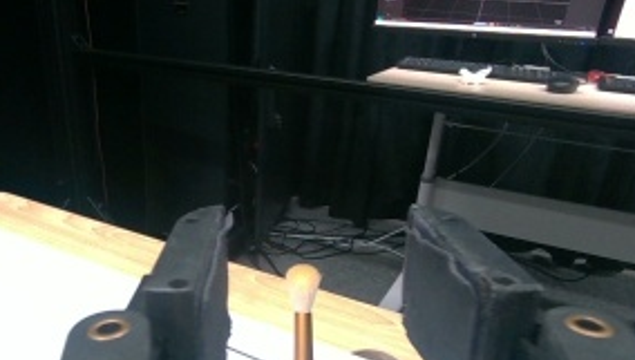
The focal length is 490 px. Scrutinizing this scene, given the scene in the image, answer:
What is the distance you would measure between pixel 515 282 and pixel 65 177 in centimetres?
156.4

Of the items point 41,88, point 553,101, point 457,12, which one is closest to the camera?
point 553,101

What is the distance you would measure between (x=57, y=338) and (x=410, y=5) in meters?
1.412

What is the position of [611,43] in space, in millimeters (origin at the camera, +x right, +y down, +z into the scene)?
(767, -355, 1371)

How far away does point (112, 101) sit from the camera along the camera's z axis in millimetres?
1472

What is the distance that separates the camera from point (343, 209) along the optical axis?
2203mm

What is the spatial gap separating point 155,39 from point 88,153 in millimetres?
428

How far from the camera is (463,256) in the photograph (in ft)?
0.272

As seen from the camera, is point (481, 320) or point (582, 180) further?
point (582, 180)

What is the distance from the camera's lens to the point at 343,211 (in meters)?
2.209

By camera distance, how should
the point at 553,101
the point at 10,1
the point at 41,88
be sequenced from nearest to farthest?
the point at 553,101 → the point at 10,1 → the point at 41,88

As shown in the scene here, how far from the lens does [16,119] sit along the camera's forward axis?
1.307 m

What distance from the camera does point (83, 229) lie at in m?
0.534

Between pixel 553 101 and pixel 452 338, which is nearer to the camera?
pixel 452 338

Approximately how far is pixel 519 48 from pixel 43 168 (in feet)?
4.858

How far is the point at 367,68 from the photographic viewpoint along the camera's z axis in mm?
1936

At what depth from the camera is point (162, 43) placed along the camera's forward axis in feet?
5.123

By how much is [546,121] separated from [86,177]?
124.5 cm

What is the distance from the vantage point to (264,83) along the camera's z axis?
1.137 m

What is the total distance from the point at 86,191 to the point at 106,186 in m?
0.077

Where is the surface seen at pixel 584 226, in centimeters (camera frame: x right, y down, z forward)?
(81.7, 14.8, 156.1)

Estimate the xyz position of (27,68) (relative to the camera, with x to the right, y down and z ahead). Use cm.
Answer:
(-81.0, -31.4, 131.1)

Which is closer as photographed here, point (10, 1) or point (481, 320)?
point (481, 320)
